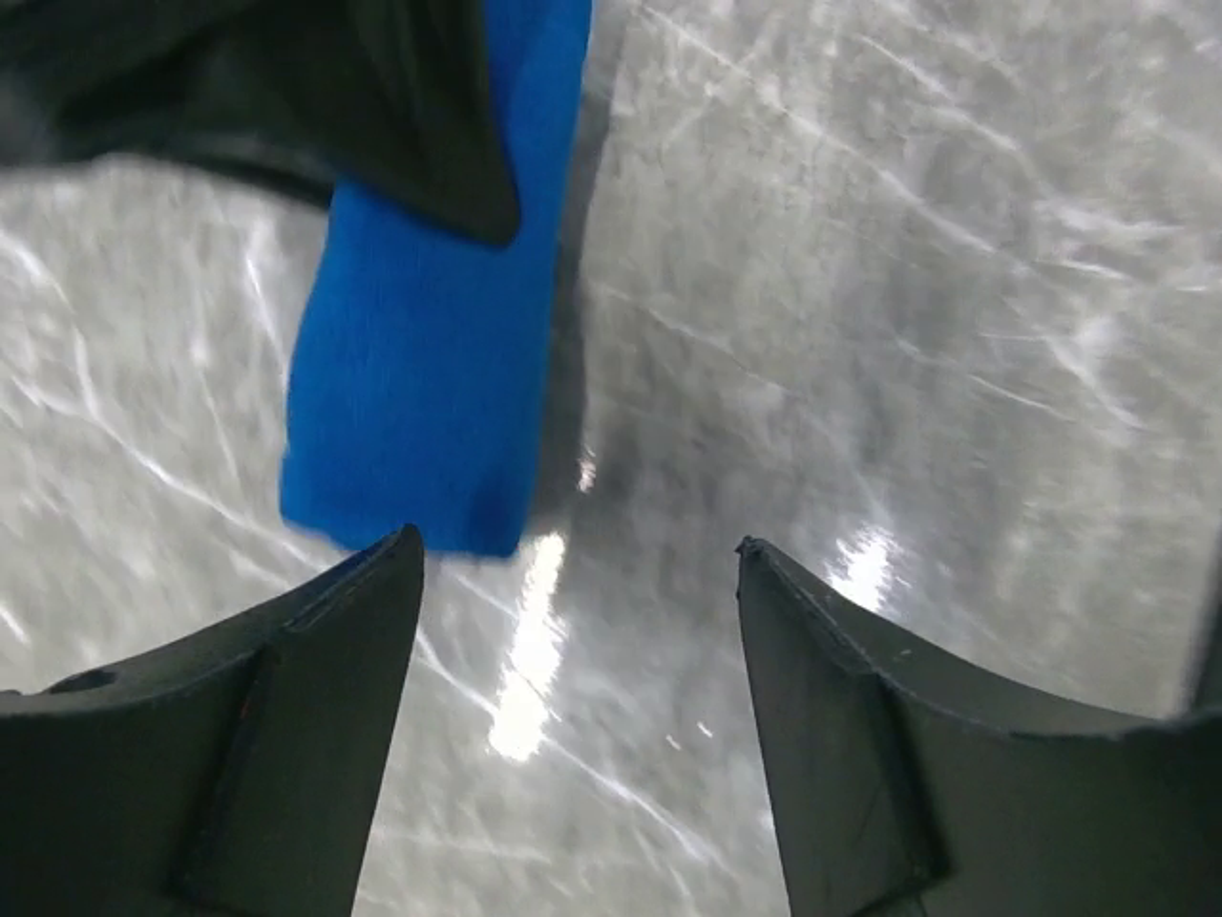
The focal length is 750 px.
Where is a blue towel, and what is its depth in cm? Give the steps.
Location: (417, 377)
Endpoints: (323, 257), (552, 284)
Apparent size = √((552 - 323)² + (284 - 257)²) = 231 px
Physical size ≈ 5.8 cm
Distance = focal length × physical size / apparent size = 750 × 5.8 / 231 = 18.8 cm
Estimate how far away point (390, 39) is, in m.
0.149
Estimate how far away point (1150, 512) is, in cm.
21.3
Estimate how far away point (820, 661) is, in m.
0.093
